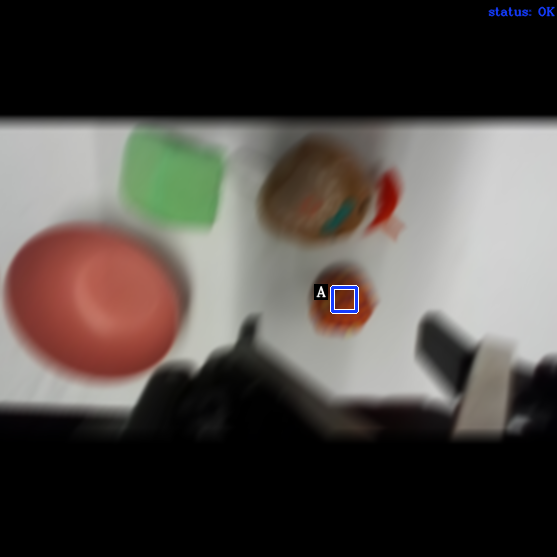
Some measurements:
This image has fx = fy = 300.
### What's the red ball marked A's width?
0.064 m.

